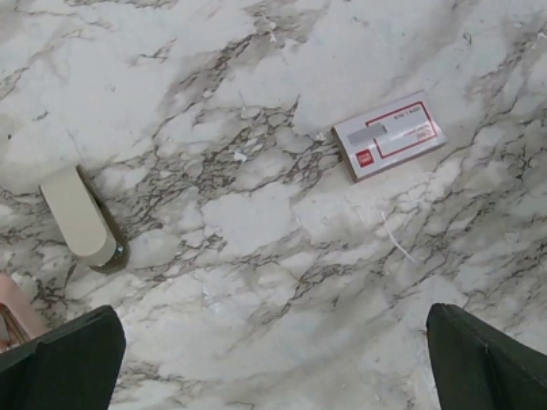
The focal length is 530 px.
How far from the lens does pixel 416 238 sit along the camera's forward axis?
35.0 centimetres

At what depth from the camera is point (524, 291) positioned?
34.8 centimetres

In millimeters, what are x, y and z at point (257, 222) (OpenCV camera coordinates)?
(-10, 12, 344)

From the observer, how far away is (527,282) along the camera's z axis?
34.9 centimetres

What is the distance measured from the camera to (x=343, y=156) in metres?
0.355

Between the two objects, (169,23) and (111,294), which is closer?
(111,294)

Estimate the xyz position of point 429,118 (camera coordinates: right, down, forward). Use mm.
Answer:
(104, -57, 355)

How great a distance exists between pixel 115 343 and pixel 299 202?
0.217m

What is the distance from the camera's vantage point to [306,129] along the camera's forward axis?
1.178 feet

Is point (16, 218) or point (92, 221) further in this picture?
point (16, 218)

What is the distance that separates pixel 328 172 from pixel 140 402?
0.188 meters

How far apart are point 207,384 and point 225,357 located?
2.0 cm

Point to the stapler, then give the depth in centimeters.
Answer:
[81, 215], 29.7 centimeters

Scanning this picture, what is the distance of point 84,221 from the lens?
0.295m

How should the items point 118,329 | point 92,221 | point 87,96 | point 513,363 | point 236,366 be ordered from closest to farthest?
point 513,363 → point 118,329 → point 92,221 → point 236,366 → point 87,96

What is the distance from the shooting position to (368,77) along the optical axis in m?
0.369

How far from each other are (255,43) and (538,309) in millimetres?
263

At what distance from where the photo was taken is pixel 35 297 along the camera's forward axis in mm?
326
